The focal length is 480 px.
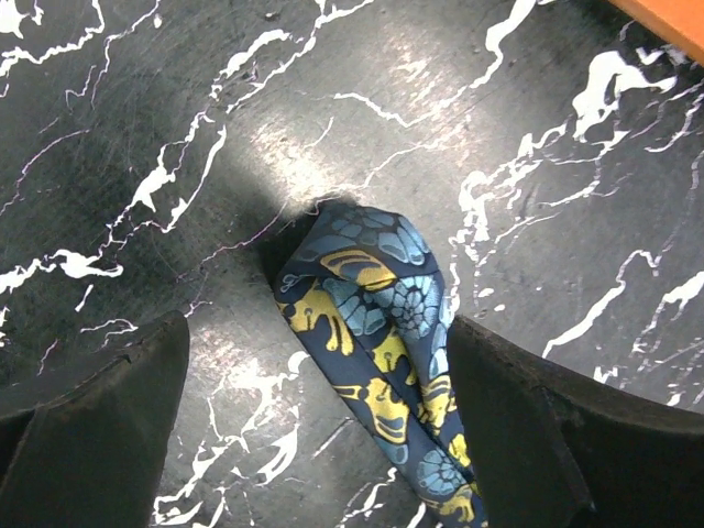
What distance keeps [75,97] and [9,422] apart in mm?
126

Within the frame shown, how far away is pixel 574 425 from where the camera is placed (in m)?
0.076

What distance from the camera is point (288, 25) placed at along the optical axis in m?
0.169

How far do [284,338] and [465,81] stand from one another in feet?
0.421

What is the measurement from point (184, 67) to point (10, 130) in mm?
60

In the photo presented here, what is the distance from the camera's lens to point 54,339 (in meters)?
0.166

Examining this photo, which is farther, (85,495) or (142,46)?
(142,46)

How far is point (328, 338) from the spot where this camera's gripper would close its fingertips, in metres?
0.047

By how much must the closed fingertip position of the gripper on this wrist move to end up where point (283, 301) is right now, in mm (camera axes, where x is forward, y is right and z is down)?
(38, -16, -4)

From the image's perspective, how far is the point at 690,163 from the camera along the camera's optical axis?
9.69 inches

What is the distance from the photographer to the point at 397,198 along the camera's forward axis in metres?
0.198

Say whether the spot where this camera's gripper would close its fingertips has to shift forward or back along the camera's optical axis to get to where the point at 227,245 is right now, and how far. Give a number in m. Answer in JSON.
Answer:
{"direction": "forward", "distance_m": 0.030}

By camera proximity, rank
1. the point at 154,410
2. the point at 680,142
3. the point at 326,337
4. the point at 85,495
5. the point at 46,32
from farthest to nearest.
the point at 680,142 > the point at 326,337 > the point at 46,32 > the point at 154,410 > the point at 85,495

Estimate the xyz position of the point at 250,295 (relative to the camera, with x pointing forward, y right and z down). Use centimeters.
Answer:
(18.7, -4.1, 1.3)

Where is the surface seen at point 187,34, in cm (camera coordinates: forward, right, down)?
(15.9, -5.6, -7.8)

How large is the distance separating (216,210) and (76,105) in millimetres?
57

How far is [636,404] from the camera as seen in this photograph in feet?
0.276

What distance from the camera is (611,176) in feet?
0.761

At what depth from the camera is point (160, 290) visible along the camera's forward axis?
175 mm

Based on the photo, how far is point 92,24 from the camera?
14.9cm

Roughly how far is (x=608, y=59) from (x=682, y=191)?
83 mm

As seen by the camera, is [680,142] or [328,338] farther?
[680,142]

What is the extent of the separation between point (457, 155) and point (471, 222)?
0.030 meters

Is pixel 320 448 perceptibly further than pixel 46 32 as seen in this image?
Yes

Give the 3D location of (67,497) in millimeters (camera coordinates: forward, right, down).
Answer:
(76, -48, 40)

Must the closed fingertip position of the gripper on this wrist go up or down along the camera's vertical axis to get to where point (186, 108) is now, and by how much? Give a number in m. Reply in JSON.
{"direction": "up", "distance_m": 0.074}

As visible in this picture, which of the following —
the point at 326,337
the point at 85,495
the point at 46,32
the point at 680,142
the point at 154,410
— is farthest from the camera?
the point at 680,142
